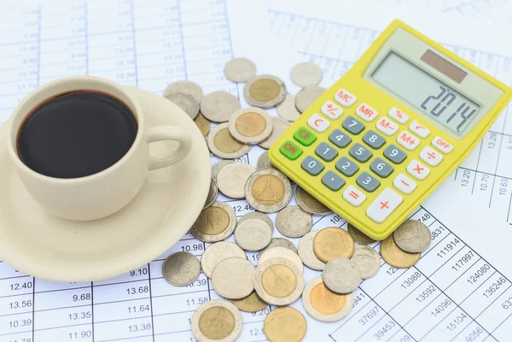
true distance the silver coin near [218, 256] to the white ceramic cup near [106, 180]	0.09 metres
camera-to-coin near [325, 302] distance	0.44 metres
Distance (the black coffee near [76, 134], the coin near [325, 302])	0.15 metres
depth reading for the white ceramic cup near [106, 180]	0.40 metres
